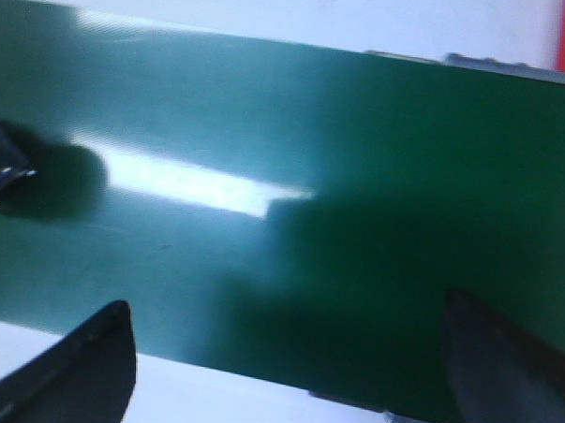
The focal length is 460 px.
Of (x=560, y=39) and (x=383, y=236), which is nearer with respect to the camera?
(x=383, y=236)

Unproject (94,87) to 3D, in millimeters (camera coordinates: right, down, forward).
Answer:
(-82, -54, 203)

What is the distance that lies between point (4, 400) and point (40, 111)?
0.163 meters

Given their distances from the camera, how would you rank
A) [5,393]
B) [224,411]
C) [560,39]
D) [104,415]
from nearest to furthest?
[5,393]
[104,415]
[560,39]
[224,411]

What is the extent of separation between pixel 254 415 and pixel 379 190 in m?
0.159

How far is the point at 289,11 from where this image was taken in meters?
0.269

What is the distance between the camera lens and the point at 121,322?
10.6cm

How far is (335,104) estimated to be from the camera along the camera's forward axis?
0.648ft

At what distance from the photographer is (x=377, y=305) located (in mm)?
197

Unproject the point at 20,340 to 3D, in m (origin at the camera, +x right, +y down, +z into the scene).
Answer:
(-0.156, 0.077, 0.278)

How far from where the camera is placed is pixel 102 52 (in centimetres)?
20.2

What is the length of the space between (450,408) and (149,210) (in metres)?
0.153

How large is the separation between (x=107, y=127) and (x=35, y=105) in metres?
0.034

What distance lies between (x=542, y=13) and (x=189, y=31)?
0.200 meters

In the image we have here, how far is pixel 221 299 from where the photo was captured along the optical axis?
0.200 meters

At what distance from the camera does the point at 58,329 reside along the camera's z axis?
0.204 metres

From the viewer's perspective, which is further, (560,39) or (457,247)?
(560,39)

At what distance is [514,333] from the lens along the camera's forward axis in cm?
9.1

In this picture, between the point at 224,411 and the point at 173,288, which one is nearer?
the point at 173,288

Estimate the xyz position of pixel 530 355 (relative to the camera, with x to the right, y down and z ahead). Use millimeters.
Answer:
(44, 25, 82)

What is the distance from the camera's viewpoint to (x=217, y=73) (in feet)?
0.656

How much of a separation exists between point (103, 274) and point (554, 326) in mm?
192

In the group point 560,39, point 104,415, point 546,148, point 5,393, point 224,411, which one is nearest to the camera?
point 5,393
